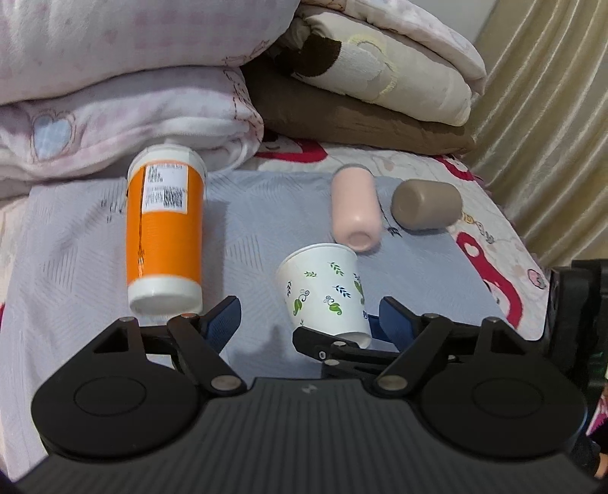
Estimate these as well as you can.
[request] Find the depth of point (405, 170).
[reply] 59cm
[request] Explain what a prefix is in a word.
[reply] A prefix is a group of letters added to the start of a word to change its meaning.
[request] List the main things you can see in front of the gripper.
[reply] There is an orange and white container, a white cup with green prints, a pink cup-like object, a taupe cup-like object, a pale grey-blue cloth, stacked bedding and a curtain.
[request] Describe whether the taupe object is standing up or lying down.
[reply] The taupe object is lying on its side.
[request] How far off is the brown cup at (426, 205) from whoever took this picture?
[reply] 37cm
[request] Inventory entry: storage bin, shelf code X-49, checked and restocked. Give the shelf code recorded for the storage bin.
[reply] X-49
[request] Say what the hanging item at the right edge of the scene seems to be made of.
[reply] Shiny woven fabric
